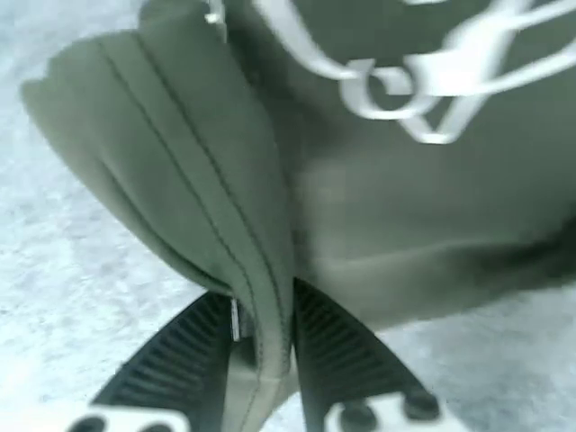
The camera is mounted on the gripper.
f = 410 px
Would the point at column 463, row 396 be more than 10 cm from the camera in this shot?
yep

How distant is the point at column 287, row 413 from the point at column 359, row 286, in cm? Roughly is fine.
10 cm

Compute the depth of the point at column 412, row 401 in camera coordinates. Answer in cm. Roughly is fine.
8 cm

